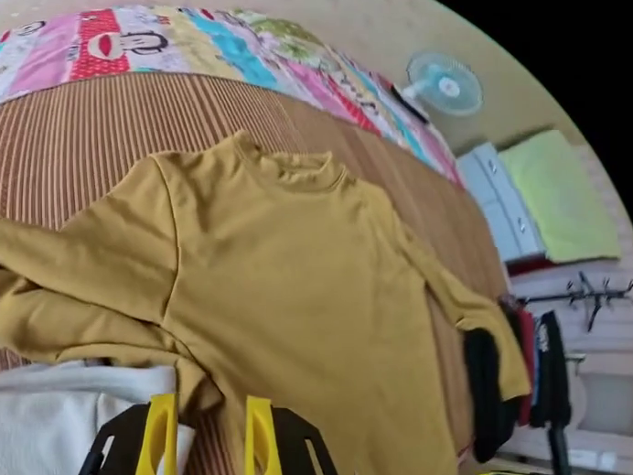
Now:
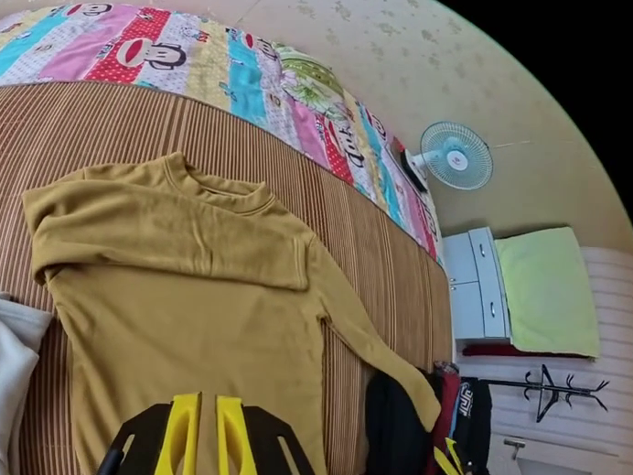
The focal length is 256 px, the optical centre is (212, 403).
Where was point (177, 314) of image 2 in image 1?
[315, 322]
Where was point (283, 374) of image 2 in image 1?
[410, 358]
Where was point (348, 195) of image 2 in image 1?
[384, 147]
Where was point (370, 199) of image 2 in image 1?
[398, 145]
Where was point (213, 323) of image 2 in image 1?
[347, 323]
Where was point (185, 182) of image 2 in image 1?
[262, 164]
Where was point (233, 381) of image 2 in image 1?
[378, 380]
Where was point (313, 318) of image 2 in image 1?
[415, 290]
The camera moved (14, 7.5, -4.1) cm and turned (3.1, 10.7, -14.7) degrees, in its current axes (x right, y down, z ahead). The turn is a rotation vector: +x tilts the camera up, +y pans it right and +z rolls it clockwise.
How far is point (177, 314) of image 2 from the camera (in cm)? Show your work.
Match in image 1: (315, 322)
Lens distortion: too large to triangulate
Depth ≈ 35.8 cm
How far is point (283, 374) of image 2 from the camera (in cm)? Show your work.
Match in image 1: (410, 358)
Lens distortion: too large to triangulate
Depth ≈ 44.7 cm
